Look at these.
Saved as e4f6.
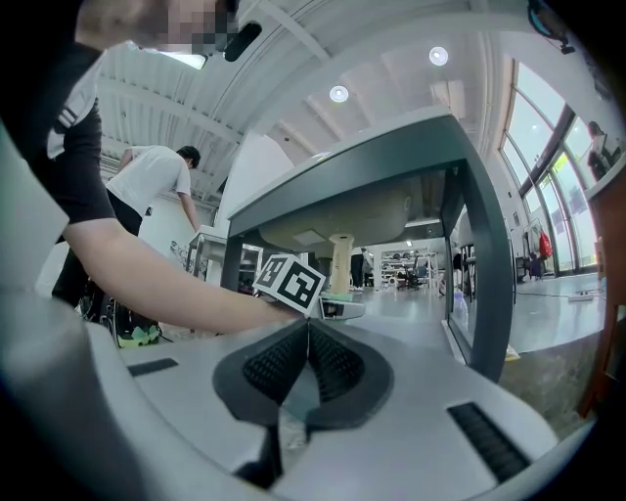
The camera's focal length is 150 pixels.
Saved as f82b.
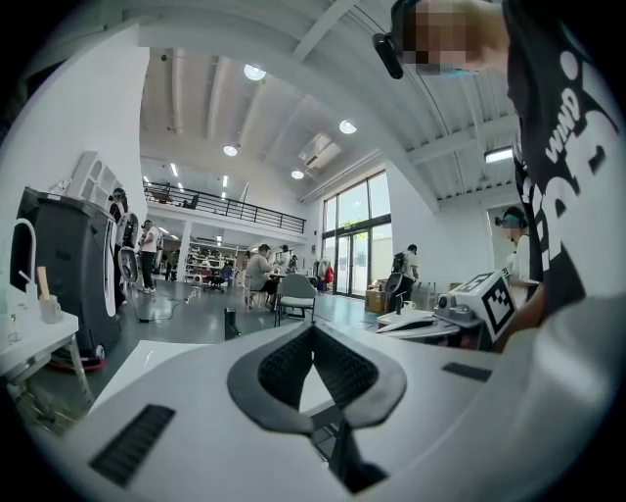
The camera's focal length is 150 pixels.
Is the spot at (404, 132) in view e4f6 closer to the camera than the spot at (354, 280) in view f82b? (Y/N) Y.
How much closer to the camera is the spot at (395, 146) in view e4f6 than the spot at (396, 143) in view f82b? 1411 mm.
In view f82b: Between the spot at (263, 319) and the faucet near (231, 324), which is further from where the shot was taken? The spot at (263, 319).
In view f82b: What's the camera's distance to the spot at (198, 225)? Approximately 4469 mm.
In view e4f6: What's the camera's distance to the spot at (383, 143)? Approximately 172 mm.
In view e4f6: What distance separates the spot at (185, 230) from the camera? Approximately 3531 mm.
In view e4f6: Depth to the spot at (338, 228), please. Approximately 333 mm.
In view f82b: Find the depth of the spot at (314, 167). Approximately 5496 mm.
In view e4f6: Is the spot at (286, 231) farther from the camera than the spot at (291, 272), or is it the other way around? The spot at (286, 231).
